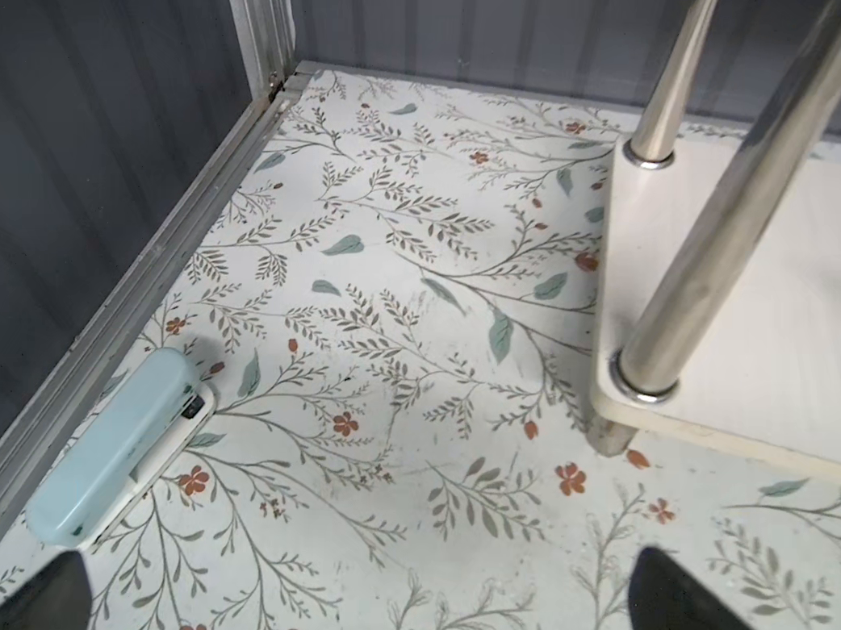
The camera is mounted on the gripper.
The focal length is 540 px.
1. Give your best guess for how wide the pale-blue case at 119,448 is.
4.7 cm
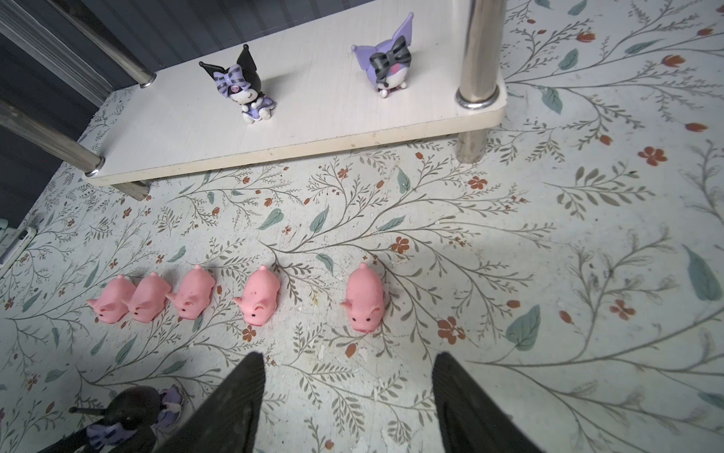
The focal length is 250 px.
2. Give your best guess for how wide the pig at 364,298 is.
3.3 cm
